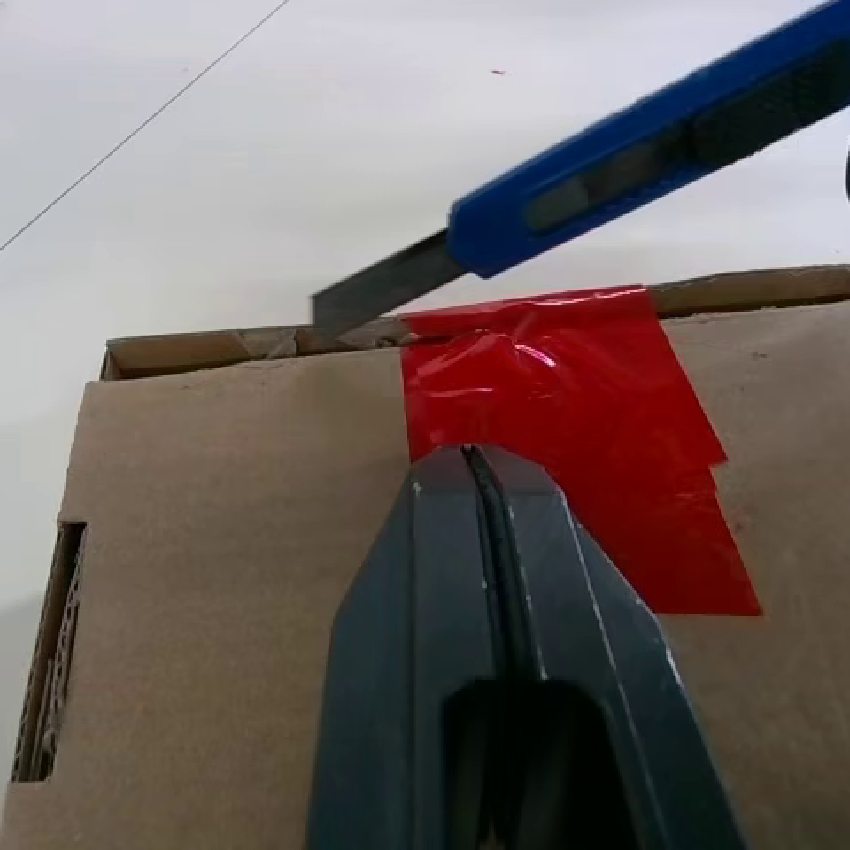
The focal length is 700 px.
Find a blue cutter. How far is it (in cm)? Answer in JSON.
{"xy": [849, 48], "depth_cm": 8.9}
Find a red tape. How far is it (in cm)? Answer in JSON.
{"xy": [569, 379], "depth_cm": 11.7}
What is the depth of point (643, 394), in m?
0.114
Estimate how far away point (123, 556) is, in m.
0.098
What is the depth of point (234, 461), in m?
0.109
